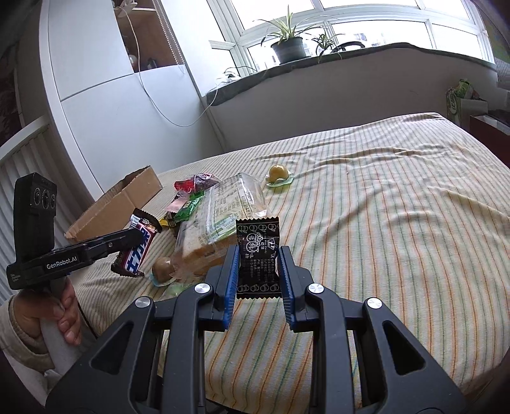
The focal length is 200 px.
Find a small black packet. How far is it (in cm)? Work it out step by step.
Location: (257, 235)
Edges: (256, 218), (259, 298)
Span in the image = √((259 - 256)² + (298 - 218)²) = 80 px
True span ≈ 4.9 cm
Depth = focal length × true span / span in the image = 200 × 4.9 / 80 = 12.3 cm
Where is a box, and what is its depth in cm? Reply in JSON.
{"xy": [110, 213], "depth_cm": 29.7}
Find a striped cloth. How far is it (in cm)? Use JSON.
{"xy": [395, 210], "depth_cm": 13.5}
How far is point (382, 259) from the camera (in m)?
0.109
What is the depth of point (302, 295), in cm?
7.4
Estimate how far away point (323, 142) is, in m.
0.303
